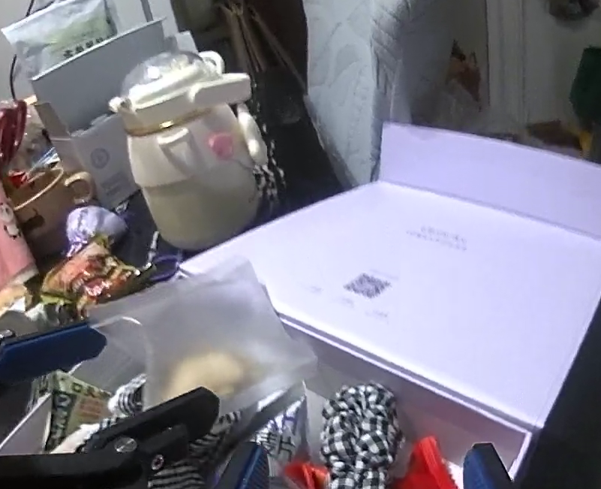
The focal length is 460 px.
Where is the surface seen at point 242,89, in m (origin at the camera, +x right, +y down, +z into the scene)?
(-0.049, -0.127, 0.362)

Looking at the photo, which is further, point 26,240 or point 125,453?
point 26,240

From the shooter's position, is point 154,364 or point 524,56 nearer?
point 154,364

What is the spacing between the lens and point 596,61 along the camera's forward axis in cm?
143.6

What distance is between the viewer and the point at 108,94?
0.559 meters

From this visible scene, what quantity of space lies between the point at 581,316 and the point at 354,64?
453 millimetres

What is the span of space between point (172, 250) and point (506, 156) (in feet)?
0.992

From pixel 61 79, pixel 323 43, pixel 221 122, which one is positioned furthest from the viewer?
pixel 323 43

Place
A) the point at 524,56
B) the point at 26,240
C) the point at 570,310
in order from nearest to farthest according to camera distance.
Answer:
1. the point at 570,310
2. the point at 26,240
3. the point at 524,56

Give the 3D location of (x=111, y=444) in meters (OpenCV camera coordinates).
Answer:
(-0.055, 0.053, 0.114)

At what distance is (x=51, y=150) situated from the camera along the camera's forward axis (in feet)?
2.093

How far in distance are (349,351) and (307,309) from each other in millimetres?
36

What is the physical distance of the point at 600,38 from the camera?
5.063 feet

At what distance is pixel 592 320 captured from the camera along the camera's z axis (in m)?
0.205

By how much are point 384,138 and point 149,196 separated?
212mm

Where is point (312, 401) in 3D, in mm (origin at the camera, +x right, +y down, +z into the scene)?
(5, 73, 207)

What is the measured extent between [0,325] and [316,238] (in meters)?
0.262

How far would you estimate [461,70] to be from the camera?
1.957 m

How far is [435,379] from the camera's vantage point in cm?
17.7

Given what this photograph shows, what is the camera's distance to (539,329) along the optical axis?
7.92 inches

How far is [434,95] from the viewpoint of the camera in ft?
1.328

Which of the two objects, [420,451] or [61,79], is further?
[61,79]

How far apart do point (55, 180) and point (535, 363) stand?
0.492 metres
